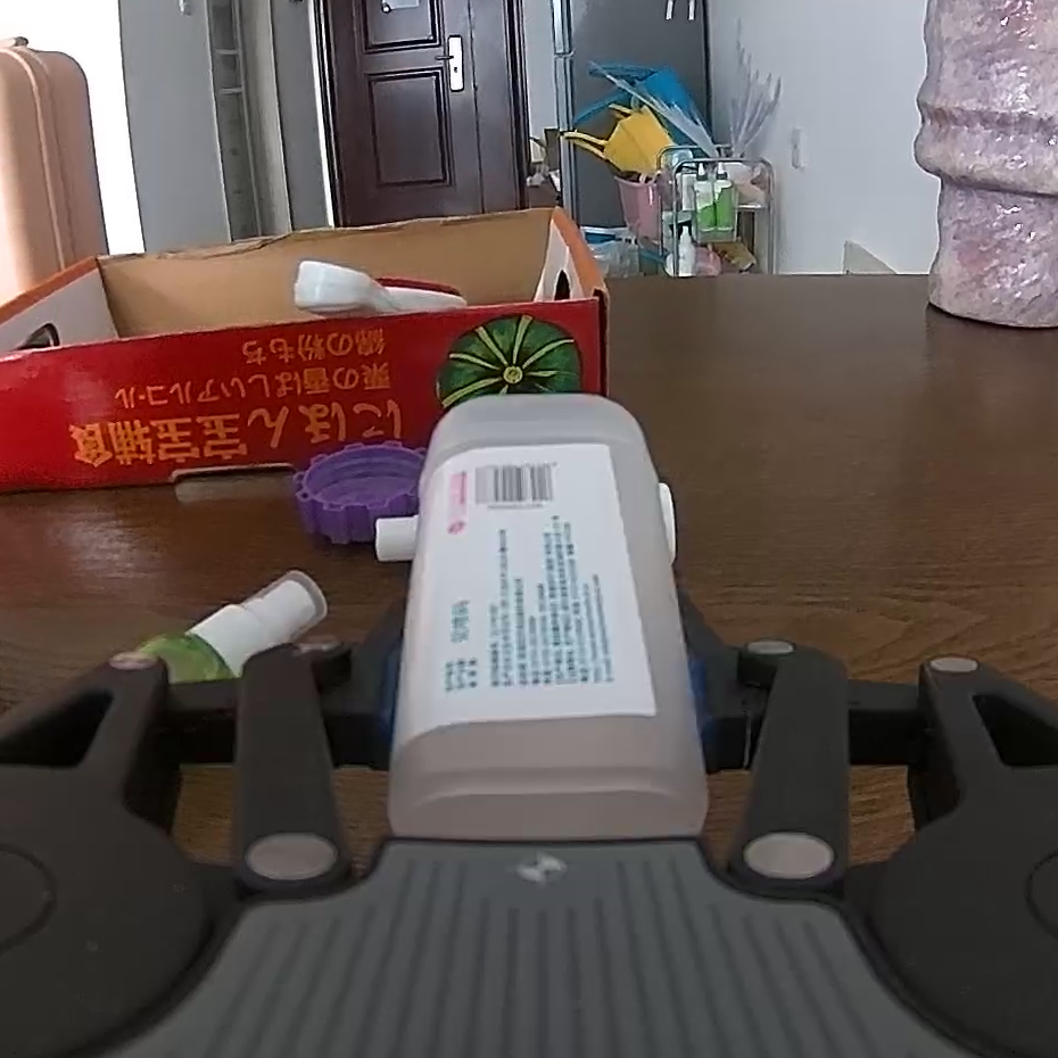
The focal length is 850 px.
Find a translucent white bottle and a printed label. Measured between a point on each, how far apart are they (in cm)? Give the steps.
Translucent white bottle: pixel (544, 699), depth ≈ 9.0 cm
Printed label: pixel (526, 627), depth ≈ 9.9 cm
Offset across the image ≈ 0.6 cm
Depth offset = 9.9 − 9.0 = 0.9 cm
Straight-line distance = √(offset across the image² + depth offset²) = √(0.6² + 0.9²) = 1.1 cm
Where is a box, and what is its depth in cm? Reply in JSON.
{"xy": [140, 370], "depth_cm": 32.5}
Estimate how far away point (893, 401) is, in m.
0.401
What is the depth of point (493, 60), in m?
4.443
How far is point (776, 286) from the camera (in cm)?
61.0
